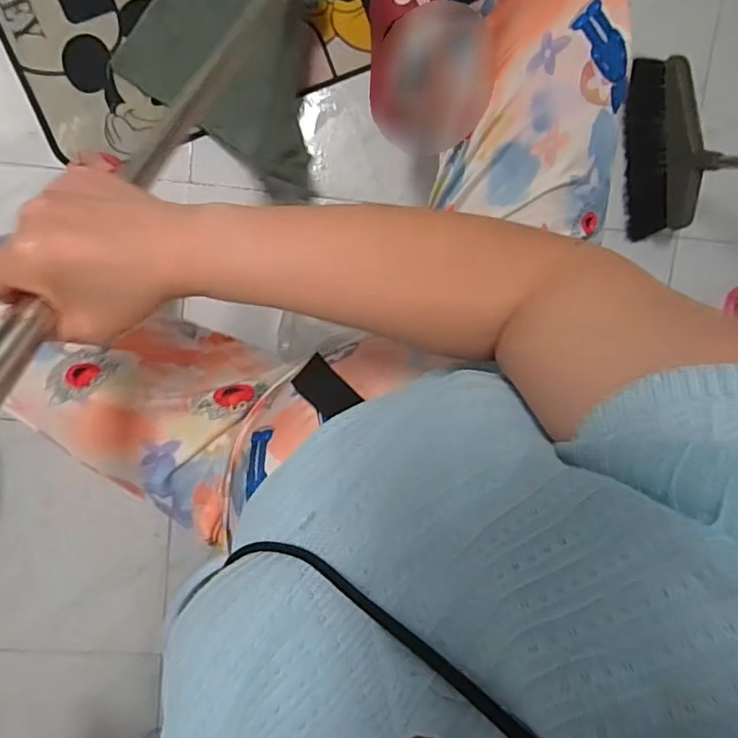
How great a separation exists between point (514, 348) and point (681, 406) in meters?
0.10

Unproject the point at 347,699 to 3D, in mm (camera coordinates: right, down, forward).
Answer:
(-9, 134, 238)

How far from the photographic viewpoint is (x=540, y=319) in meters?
0.28

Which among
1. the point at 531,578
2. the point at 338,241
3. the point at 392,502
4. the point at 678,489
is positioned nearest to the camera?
the point at 678,489

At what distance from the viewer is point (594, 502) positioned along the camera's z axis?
199 millimetres

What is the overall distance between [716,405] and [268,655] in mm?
214

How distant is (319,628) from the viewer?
26.3 cm

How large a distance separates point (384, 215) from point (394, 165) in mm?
606

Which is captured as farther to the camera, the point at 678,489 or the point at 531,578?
the point at 531,578

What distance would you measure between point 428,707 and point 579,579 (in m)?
0.07

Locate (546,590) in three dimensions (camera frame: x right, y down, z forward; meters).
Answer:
(0.060, 0.075, 0.199)

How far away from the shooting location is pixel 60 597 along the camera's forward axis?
95.4 centimetres

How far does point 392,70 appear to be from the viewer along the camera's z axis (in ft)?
2.70

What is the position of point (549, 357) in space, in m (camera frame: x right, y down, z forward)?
(0.085, -0.006, 0.269)

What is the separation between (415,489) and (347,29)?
0.82 metres

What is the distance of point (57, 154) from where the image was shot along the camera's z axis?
831 millimetres

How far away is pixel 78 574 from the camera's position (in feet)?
3.13

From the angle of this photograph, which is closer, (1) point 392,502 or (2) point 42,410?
(1) point 392,502

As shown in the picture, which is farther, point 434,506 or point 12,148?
point 12,148

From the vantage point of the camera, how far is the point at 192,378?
1.663 feet

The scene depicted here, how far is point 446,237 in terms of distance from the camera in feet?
1.01

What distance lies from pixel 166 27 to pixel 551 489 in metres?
0.89

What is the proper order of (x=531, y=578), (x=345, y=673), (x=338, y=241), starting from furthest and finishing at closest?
(x=338, y=241) → (x=345, y=673) → (x=531, y=578)
